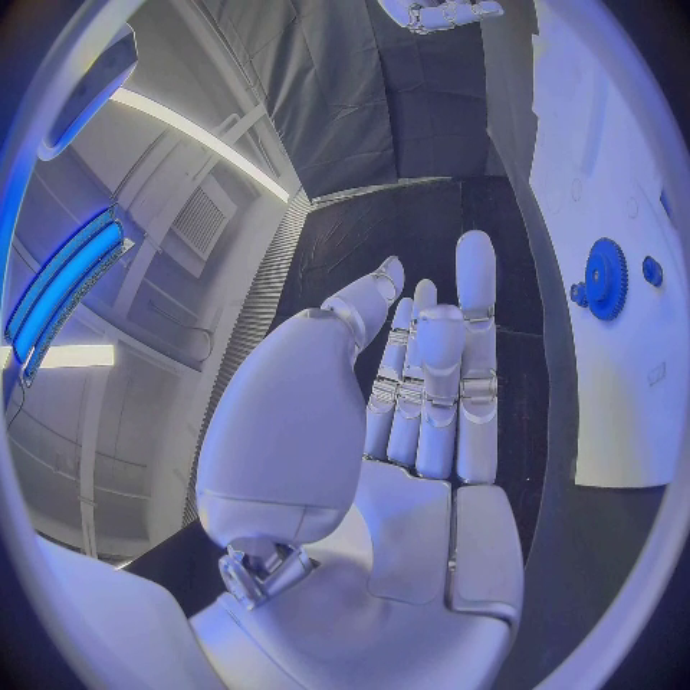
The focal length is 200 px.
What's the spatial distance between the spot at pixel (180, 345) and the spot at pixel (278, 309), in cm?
About 111.0 cm apart.

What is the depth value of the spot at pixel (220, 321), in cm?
That's 155.7 cm.

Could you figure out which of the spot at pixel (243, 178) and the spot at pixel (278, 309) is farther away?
The spot at pixel (243, 178) is deeper.

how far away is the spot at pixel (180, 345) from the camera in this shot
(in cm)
Approximately 134.3 cm.

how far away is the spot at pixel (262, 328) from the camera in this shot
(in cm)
117.6 cm from the camera.

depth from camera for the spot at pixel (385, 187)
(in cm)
Maybe 100.7 cm.

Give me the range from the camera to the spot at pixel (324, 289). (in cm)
The spot at pixel (324, 289) sits about 96.4 cm away.

